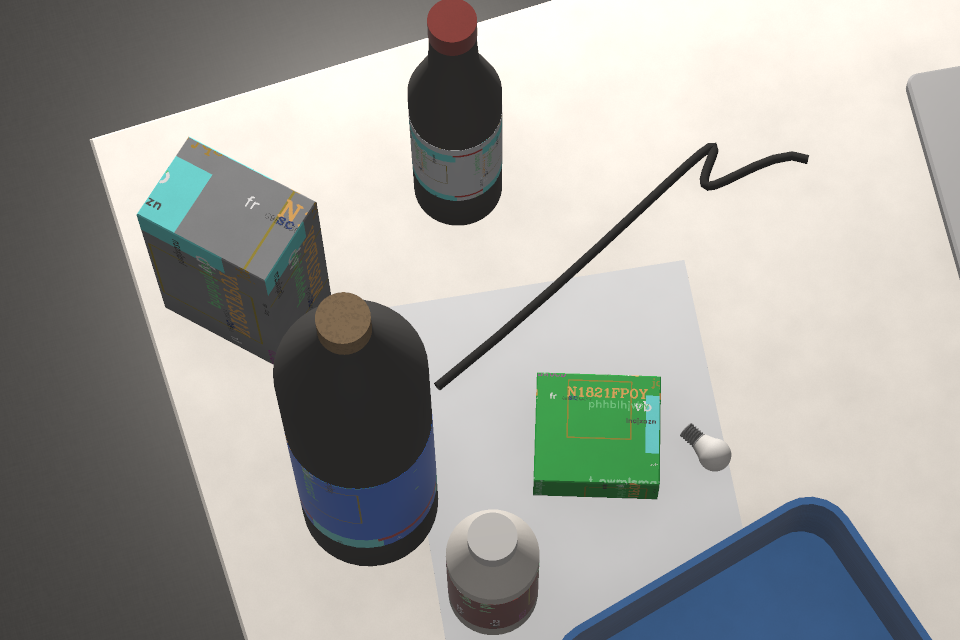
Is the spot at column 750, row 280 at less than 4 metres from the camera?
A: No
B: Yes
B
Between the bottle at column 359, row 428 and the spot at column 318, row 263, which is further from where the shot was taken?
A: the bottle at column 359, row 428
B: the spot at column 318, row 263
B
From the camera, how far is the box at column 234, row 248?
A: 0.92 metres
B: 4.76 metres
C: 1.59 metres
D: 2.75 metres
C
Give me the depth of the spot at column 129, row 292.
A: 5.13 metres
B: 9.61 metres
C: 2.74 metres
C
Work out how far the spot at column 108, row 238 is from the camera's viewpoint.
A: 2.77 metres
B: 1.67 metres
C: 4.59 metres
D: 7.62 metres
A
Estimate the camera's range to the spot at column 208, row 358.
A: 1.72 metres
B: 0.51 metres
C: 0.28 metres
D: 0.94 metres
A
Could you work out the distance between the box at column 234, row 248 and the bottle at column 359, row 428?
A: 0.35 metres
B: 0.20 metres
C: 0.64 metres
B
